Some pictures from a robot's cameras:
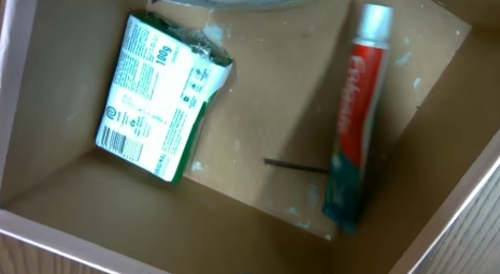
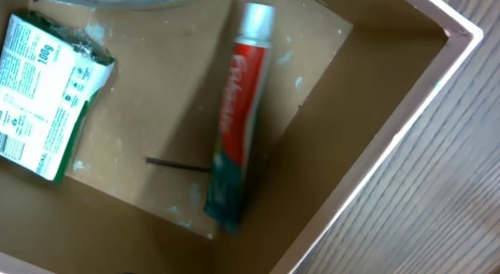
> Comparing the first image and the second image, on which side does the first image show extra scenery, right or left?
left
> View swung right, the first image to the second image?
yes
